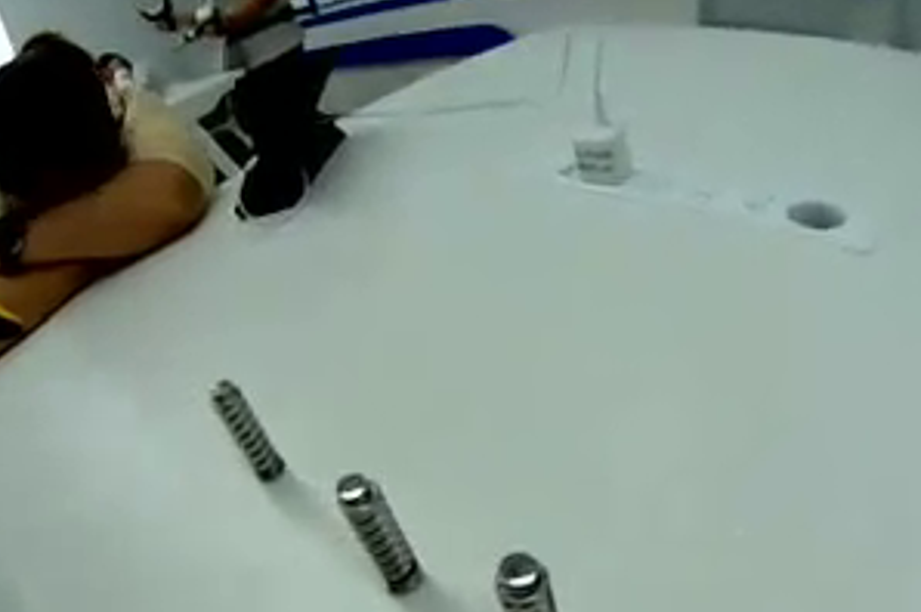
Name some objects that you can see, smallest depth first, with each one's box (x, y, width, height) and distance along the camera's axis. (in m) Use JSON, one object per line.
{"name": "metal spring", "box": [337, 473, 83, 120], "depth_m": 0.217}
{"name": "metal spring", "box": [210, 380, 77, 102], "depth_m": 0.289}

